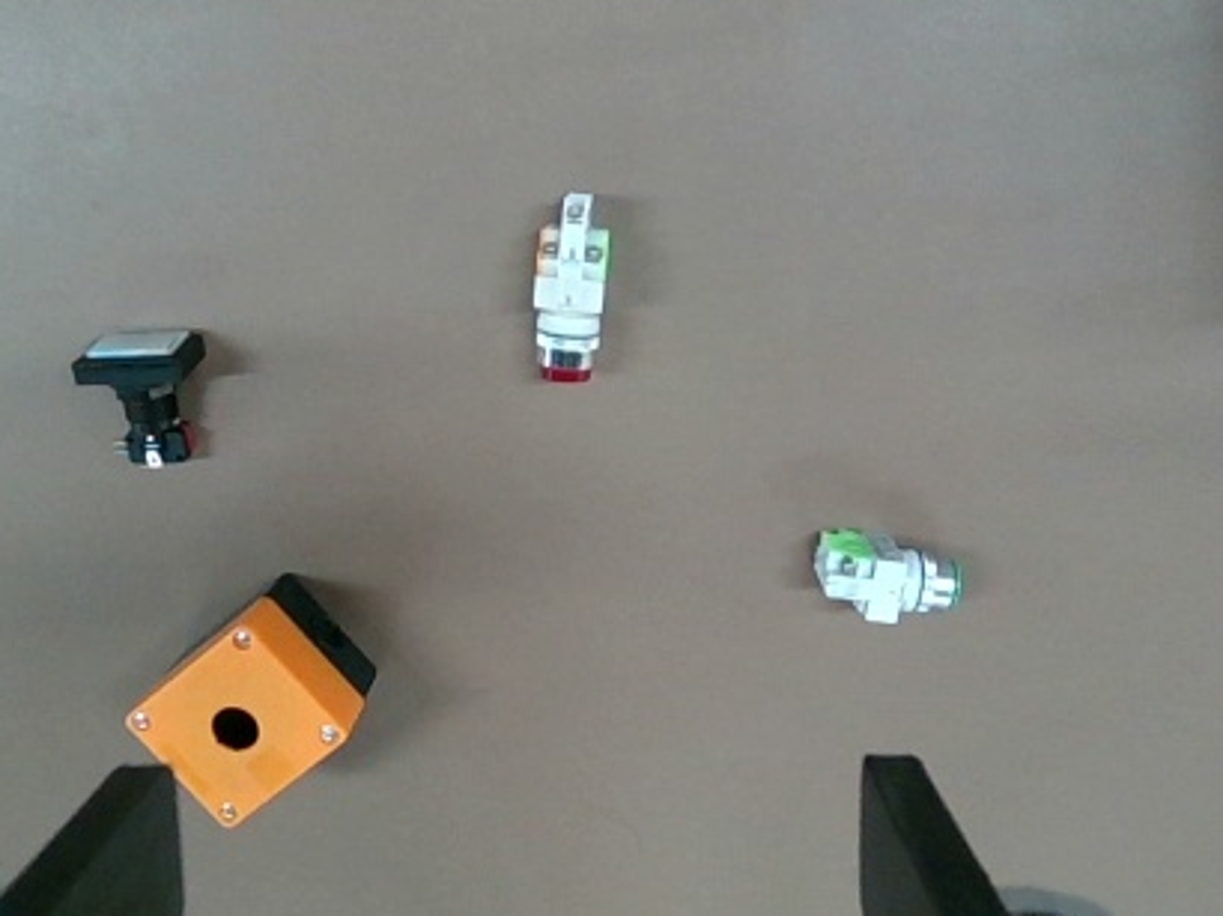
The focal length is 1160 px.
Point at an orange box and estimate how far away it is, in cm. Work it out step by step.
Location: (263, 702)
Opposite edges: (205, 644), (311, 766)
Apparent size = √((311 - 205)² + (766 - 644)²) = 162 px
Physical size ≈ 7.3 cm
Distance from the camera = focal length · physical size / apparent size = 1160 · 7.3 / 162 = 52.3 cm
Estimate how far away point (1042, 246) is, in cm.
51.8
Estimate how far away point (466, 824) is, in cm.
59.4
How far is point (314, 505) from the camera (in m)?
0.562
